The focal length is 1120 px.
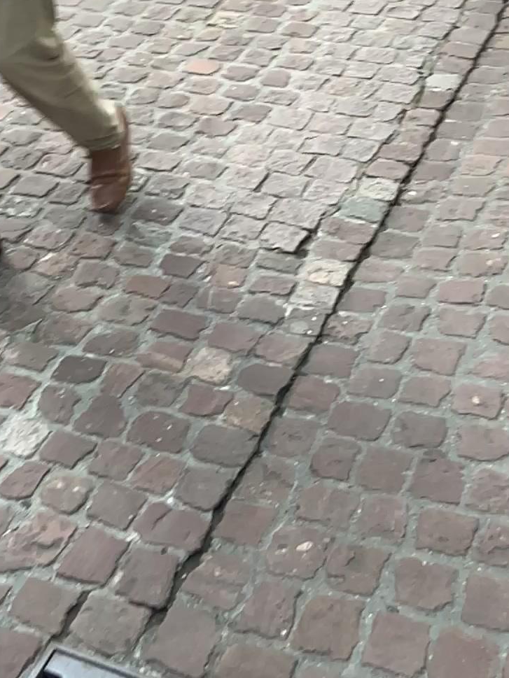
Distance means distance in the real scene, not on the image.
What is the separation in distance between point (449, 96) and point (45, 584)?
1.82 metres

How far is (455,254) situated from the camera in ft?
7.89

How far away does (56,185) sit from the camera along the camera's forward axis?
105 inches

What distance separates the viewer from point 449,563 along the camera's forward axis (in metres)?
1.75

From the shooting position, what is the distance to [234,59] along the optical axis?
3.19 meters

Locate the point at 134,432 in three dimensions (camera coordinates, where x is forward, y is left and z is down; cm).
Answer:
(203, 22, 17)

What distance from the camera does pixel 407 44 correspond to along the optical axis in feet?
10.7

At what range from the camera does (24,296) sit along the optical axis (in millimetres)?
2333

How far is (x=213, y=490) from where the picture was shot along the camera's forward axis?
1919 mm

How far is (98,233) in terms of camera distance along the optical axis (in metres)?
2.50

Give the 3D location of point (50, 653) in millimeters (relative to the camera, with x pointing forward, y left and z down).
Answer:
(1679, 303, 466)

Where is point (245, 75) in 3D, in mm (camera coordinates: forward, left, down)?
(3115, 25, -743)

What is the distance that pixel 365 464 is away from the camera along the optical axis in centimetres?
194
